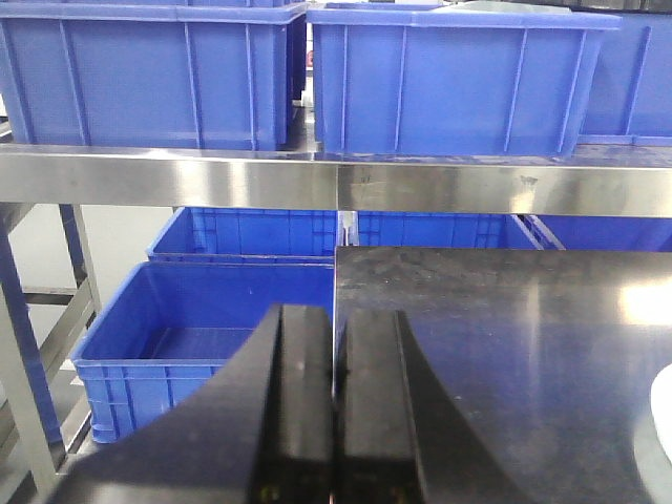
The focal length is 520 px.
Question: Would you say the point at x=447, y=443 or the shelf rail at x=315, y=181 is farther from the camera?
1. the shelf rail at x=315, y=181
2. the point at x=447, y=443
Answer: 1

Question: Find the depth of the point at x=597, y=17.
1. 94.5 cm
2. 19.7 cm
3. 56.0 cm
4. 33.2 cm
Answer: 3

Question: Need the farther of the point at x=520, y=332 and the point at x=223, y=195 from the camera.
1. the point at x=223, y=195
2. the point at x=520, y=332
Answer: 1

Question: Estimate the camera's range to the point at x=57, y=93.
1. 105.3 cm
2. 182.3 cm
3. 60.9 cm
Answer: 3

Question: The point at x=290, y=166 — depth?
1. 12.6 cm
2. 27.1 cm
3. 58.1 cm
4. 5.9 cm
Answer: 3

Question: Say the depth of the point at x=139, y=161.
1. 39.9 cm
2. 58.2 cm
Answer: 2

